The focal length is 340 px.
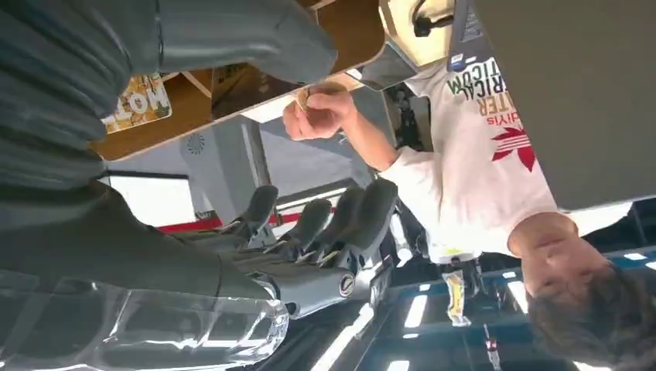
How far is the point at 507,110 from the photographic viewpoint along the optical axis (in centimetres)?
75.9

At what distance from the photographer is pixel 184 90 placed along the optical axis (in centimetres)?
20.8

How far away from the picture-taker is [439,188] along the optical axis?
0.808m

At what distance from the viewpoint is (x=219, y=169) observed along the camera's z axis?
1422 millimetres

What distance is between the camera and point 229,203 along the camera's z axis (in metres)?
1.435

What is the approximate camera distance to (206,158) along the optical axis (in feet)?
4.678

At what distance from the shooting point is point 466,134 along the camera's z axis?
785mm

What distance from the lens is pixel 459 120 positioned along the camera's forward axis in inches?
31.19
